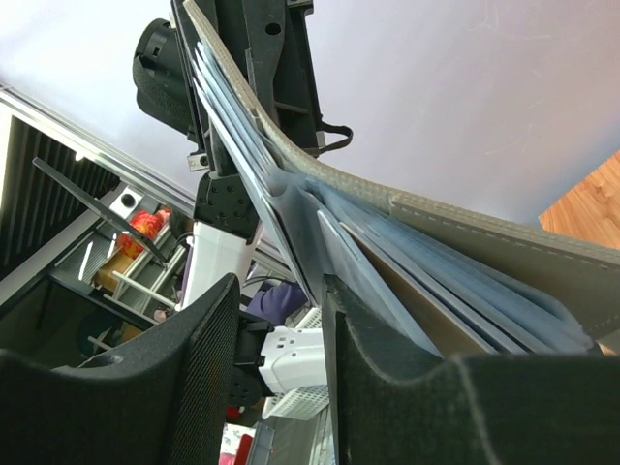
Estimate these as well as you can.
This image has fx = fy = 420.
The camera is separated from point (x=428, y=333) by 12.5 centimeters.
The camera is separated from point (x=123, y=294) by 426.7 centimeters.
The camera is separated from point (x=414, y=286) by 12.0 centimeters.
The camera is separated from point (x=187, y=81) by 29.4 centimeters.
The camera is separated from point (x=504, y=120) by 59.8 centimeters.
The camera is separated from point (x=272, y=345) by 48.6 centimeters.
